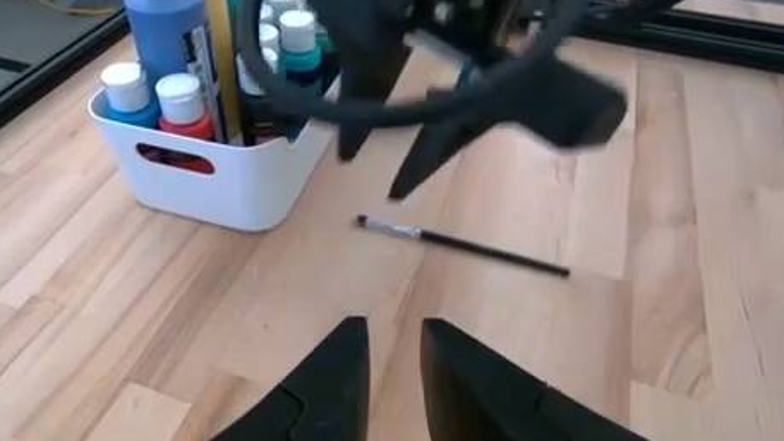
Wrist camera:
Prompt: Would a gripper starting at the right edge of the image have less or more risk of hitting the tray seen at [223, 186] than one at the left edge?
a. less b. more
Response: a

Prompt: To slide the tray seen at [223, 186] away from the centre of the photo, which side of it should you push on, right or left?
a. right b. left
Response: a

